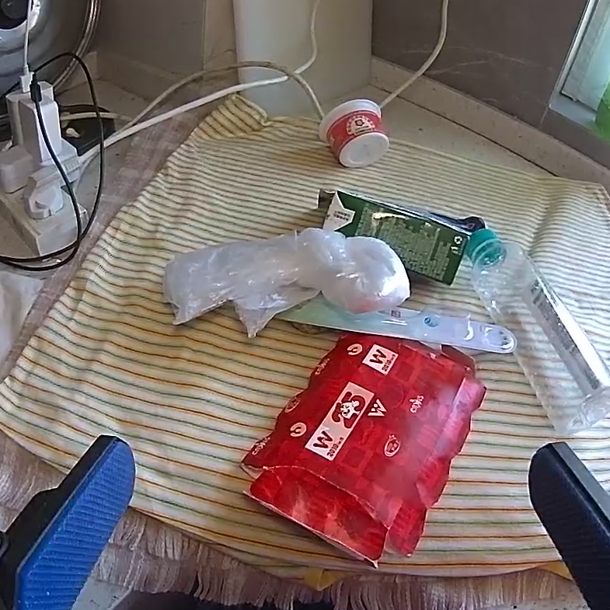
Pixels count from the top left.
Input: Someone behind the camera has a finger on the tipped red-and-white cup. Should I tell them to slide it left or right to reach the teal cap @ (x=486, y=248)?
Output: right
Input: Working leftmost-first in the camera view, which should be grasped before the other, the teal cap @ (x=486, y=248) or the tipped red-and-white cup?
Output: the tipped red-and-white cup
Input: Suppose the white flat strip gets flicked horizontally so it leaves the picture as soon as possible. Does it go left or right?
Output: right
